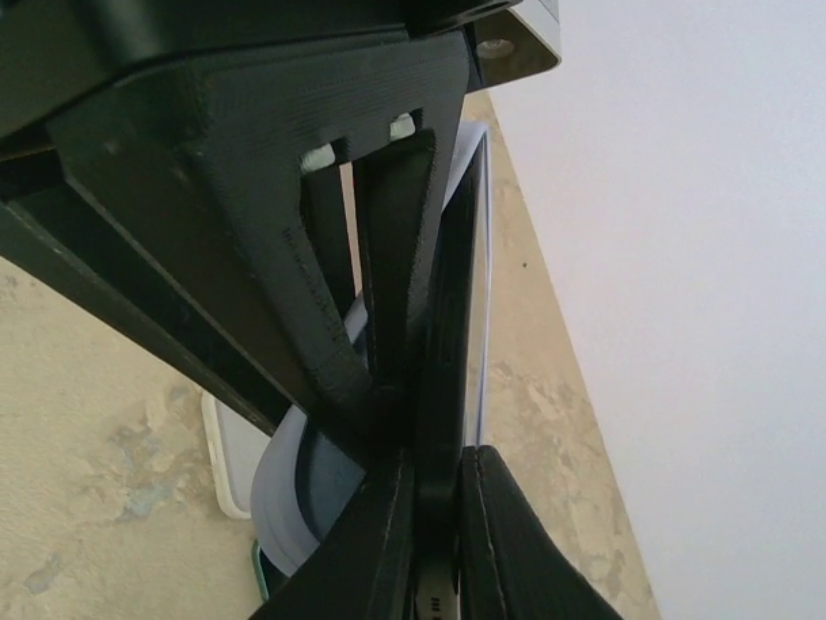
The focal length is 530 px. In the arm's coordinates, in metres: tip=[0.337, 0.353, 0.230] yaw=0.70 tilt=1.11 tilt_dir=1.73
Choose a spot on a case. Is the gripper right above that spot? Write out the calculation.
Case: at (305, 505)
Spot straight below the gripper: (91, 504)
Error right in the picture ~ -0.019 m (measured in the arm's xy plane; from this camera angle, the point appears right of the landing spot)
Error up in the picture ~ -0.006 m
Picture right, in the arm's axes = (cos(yaw), sin(yaw)) = (cos(0.70), sin(0.70)) = (0.765, 0.644)
Picture up, in the arm's axes = (-sin(yaw), cos(yaw)) = (-0.644, 0.765)
Move = error right * picture right + error up * picture up = -0.019 * (0.765, 0.644) + (-0.006) * (-0.644, 0.765) = (-0.011, -0.017) m
Goal = tip + move = (0.337, 0.353) + (-0.011, -0.017) = (0.326, 0.336) m
Length of the move = sqrt((-0.011)**2 + (-0.017)**2) = 0.02025 m
Lined up (within 0.02 m)? 0.02025 >= 0.02, so no
